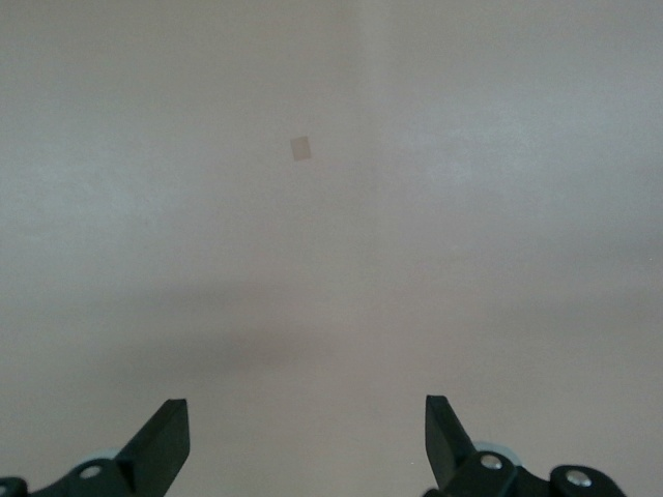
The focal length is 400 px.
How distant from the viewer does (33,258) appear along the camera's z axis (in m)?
0.551

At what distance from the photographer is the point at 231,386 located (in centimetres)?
56.8

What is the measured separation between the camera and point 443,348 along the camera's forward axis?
55.7 cm

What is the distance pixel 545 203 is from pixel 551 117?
112 millimetres

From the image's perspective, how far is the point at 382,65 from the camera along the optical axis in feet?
1.698

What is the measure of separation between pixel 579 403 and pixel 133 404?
25.02 inches

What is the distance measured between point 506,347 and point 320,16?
0.507 m

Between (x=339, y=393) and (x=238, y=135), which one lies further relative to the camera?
(x=339, y=393)

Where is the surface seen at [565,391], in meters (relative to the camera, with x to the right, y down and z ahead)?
(0.324, 0.196, 0.560)

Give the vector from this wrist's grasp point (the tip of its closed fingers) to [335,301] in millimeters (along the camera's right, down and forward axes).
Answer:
(11, 5, 388)

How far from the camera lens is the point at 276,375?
0.565 m

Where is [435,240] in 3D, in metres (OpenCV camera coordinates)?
(0.136, -0.017, 0.541)

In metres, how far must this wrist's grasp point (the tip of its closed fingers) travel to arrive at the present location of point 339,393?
0.425

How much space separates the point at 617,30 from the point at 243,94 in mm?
487

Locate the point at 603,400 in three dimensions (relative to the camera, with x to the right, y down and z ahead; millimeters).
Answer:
(379, 208, 561)

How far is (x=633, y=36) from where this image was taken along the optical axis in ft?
1.672

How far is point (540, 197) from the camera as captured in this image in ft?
1.748

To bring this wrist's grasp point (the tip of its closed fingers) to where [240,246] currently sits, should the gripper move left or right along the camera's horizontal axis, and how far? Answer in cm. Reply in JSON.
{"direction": "left", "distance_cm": 11.7}

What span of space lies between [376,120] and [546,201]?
0.251 metres

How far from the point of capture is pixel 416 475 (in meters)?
0.577

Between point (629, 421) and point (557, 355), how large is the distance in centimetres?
14.3

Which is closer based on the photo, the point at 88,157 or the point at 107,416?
the point at 88,157

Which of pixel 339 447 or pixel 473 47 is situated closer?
pixel 473 47

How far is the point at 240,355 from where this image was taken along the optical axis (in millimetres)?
563

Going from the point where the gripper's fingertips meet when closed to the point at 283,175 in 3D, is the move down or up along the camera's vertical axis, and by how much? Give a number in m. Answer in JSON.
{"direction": "up", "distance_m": 0.165}
